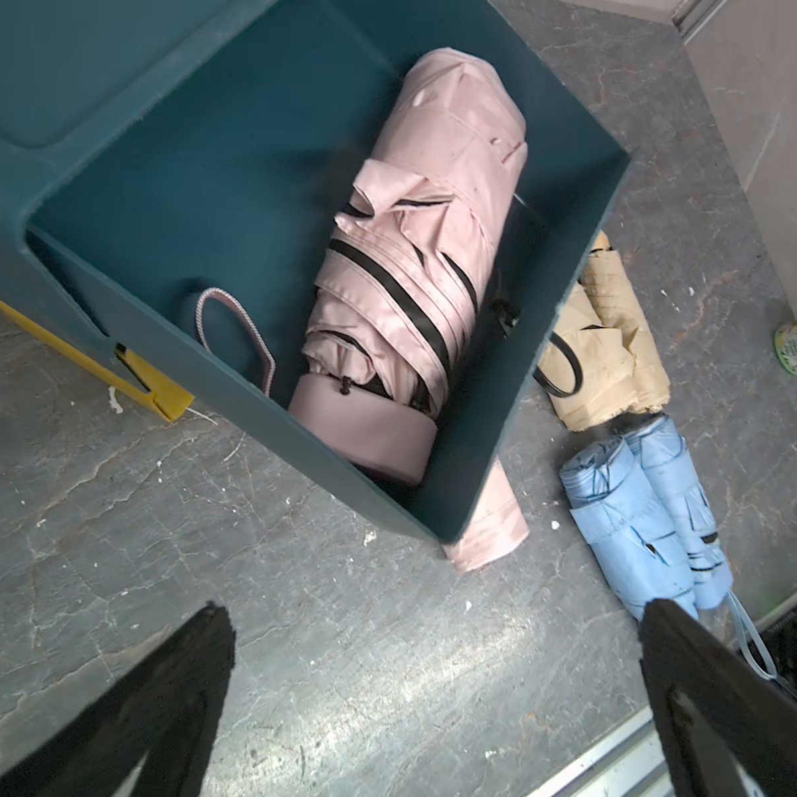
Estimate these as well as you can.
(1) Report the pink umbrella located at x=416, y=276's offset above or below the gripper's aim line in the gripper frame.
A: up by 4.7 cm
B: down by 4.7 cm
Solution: A: up by 4.7 cm
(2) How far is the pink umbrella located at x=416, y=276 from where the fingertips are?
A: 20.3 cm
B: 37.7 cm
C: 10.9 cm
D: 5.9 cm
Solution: C: 10.9 cm
